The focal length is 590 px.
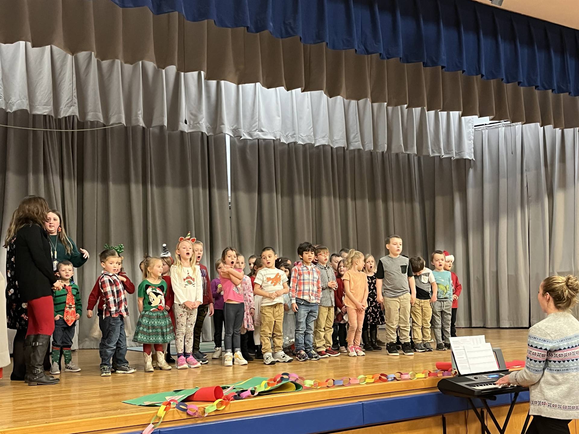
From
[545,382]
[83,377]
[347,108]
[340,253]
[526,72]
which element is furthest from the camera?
[347,108]

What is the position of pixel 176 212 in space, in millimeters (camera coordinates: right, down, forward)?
(-1606, -58, 8359)

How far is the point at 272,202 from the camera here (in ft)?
29.8

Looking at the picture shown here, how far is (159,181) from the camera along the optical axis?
8297 mm

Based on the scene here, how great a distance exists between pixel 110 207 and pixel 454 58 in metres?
4.75

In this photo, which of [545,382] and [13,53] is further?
[13,53]

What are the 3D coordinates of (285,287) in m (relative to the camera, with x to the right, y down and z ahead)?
(-0.04, 0.69, 5.71)

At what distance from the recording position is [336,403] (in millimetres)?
3676

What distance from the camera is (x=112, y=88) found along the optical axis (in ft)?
23.0

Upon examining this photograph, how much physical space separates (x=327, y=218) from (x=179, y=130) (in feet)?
9.92

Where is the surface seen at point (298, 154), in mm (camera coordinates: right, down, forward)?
(152, -1004, 9406)

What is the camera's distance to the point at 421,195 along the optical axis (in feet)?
35.3

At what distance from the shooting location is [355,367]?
5.03 meters

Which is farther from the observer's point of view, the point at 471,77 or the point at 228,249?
the point at 471,77

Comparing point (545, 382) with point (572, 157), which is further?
point (572, 157)

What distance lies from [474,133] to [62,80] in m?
6.74

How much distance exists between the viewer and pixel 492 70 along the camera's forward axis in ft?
18.6

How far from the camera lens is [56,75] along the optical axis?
6801 mm

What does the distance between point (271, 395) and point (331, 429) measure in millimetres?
431

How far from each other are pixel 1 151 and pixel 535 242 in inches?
311

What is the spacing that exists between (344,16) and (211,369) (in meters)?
3.22

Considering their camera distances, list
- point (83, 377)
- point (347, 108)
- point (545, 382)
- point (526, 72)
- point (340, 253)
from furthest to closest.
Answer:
point (347, 108)
point (340, 253)
point (526, 72)
point (83, 377)
point (545, 382)

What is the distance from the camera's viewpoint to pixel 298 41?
574 cm
